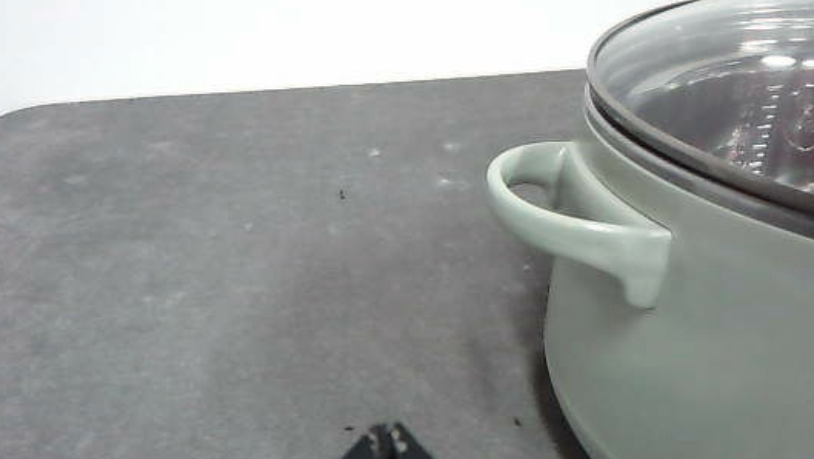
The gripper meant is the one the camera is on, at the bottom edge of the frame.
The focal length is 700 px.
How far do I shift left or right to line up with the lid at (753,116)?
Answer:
right: 15.9 cm
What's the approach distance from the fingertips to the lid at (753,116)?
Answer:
around 20.1 cm
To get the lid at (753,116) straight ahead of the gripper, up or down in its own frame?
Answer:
up
